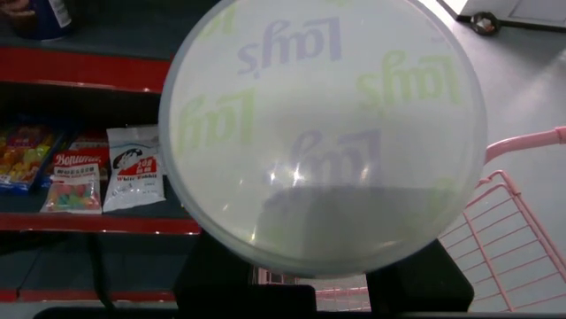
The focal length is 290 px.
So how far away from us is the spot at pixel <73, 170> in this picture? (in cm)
68.2

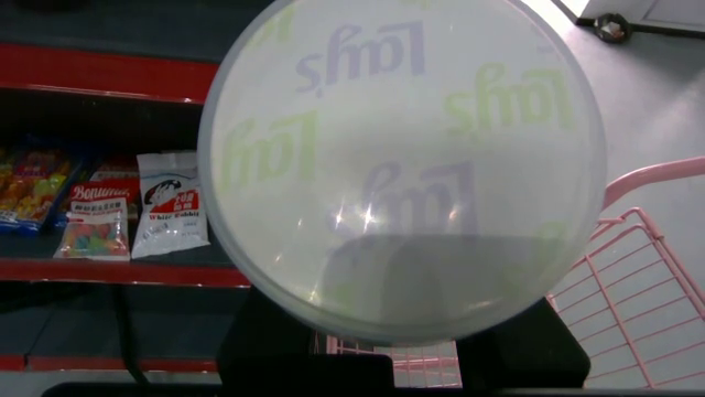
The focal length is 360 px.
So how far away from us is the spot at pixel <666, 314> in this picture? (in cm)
133.9

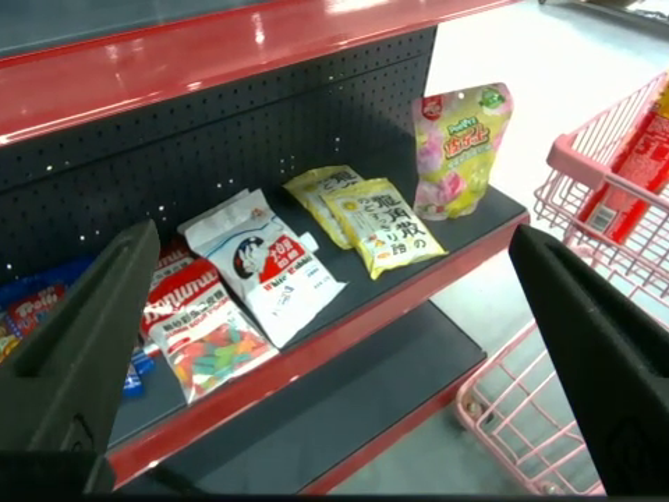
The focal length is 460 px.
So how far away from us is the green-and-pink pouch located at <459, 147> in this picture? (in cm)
70.9

